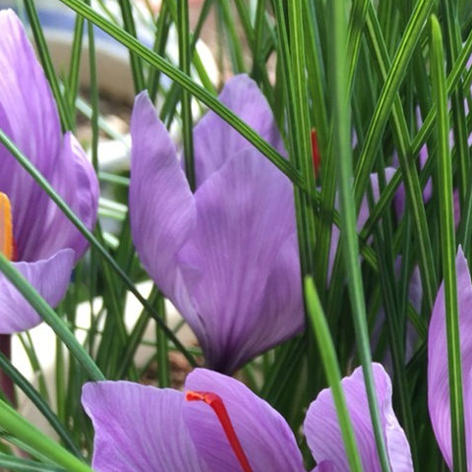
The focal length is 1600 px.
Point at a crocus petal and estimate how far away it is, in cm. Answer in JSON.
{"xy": [243, 263], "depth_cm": 25.0}
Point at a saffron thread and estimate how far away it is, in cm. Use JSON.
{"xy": [230, 438], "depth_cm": 23.6}
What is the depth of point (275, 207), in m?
0.249
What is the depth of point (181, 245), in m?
0.248
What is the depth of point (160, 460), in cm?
23.7
